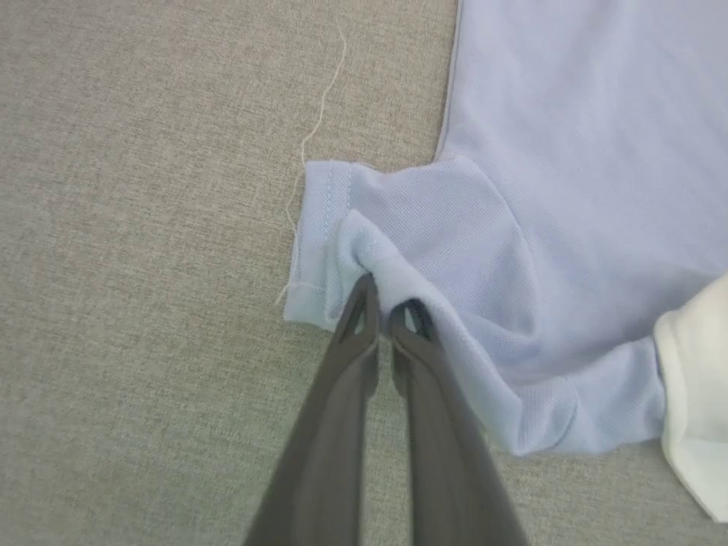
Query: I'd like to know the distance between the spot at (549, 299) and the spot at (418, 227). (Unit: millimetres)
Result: About 62 mm.
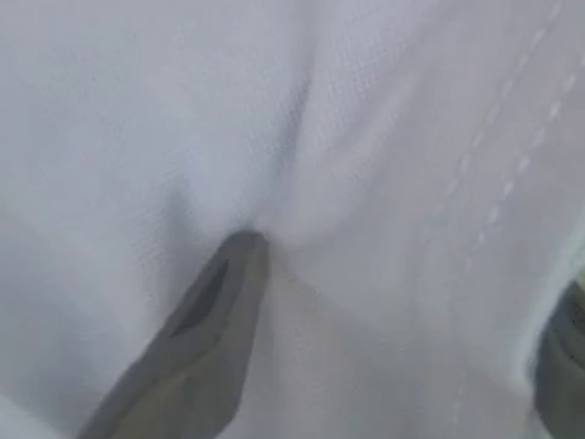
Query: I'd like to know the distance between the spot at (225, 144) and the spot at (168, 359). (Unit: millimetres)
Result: About 42 mm.
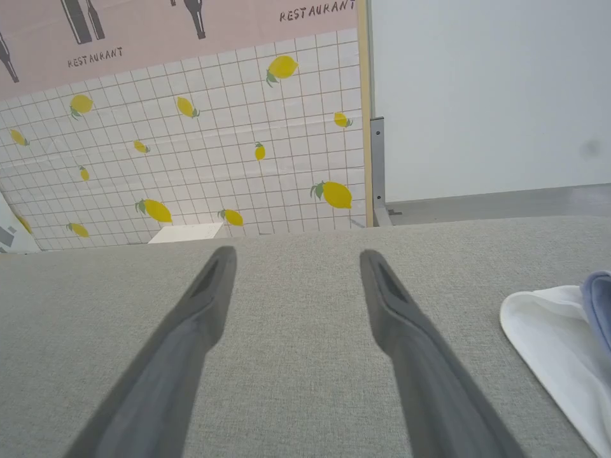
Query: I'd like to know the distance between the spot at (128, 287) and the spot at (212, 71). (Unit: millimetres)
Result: About 639 mm.
